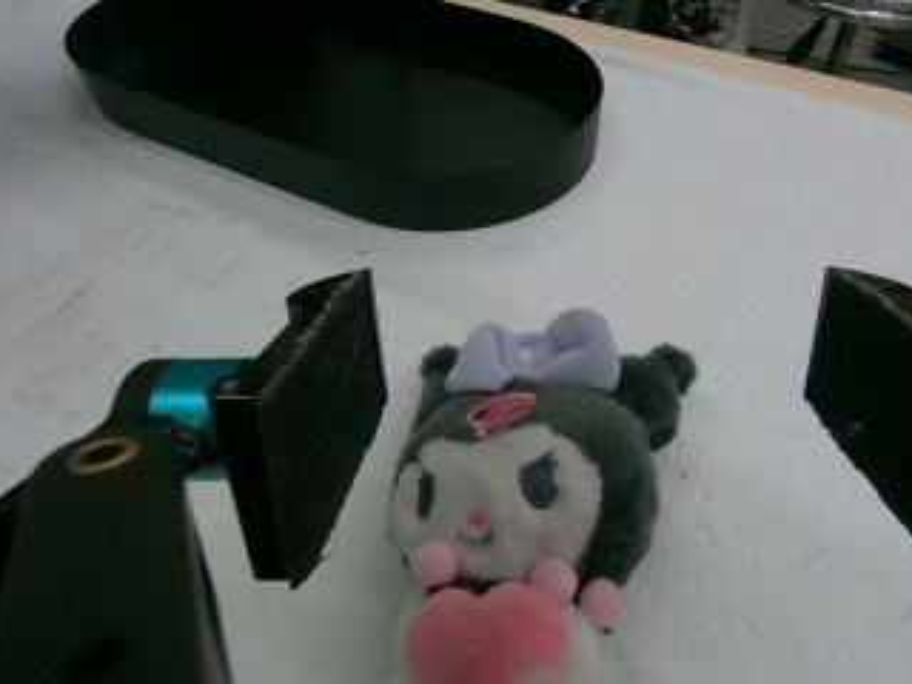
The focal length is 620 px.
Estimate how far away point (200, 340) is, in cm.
22.7
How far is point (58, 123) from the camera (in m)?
0.32
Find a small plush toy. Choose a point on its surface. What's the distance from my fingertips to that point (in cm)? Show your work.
Where the fingertips would meet: at (595, 377), depth ~ 11.2 cm
Small plush toy: at (522, 494), depth ~ 13.6 cm
Forward = object depth - fingertip depth = 13.6 - 11.2 = 2.4 cm
Right of the fingertips ~ -1.4 cm
Down from the fingertips ~ 2.7 cm
Distance = sqrt(forward**2 + right**2 + down**2) = sqrt(2.4**2 + (-1.4)**2 + 2.7**2) = 3.9 cm
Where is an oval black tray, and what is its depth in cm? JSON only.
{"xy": [411, 118], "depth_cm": 32.9}
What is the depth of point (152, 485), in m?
0.06
